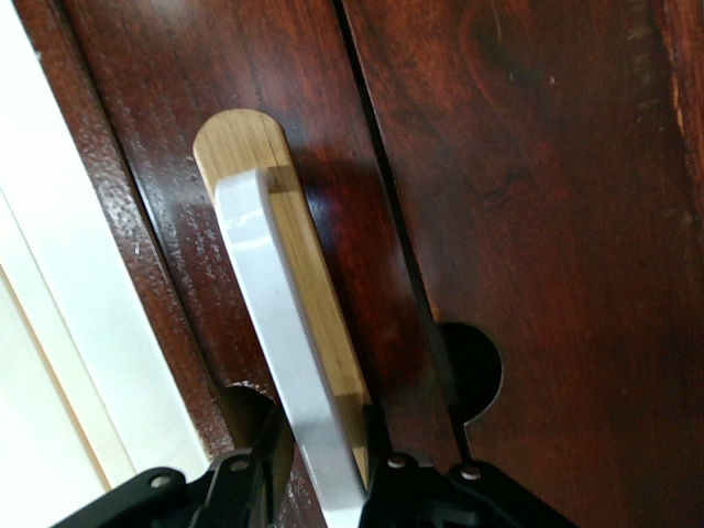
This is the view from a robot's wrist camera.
line length the spot at (278, 327) to the handle @ (281, 308):
6 mm
the spot at (298, 61) depth from viewpoint:
135 mm
